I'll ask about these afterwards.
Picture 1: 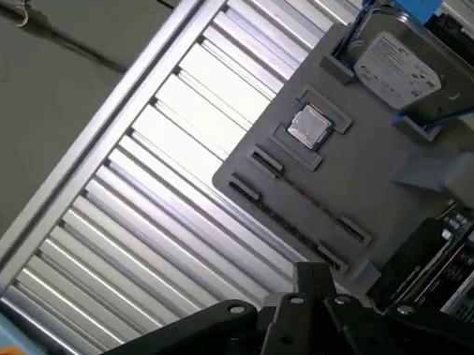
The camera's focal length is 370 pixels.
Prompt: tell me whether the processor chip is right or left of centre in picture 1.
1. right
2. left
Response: 1

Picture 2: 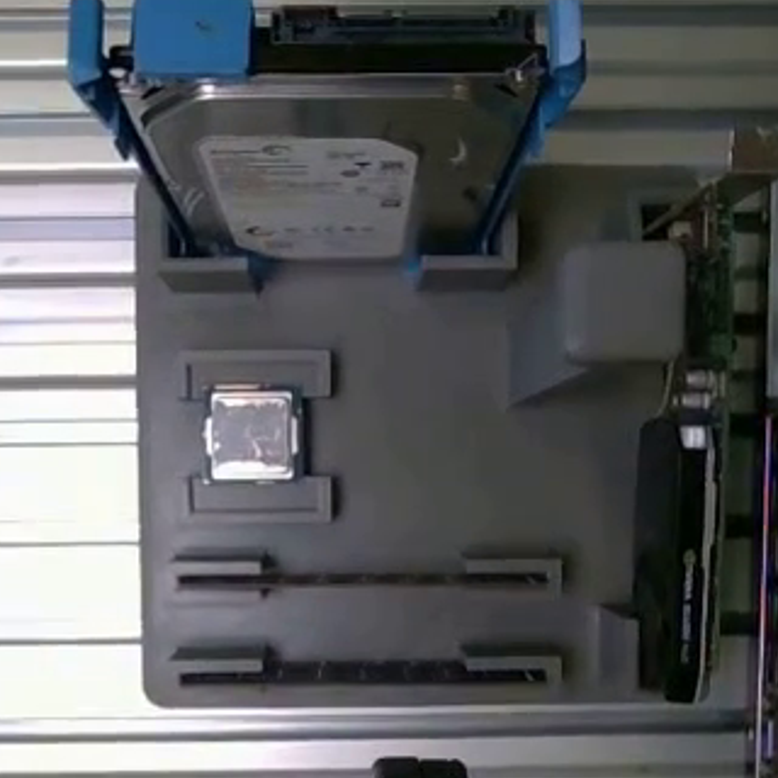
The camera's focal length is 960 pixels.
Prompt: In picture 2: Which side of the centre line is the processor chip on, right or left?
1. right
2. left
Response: 2

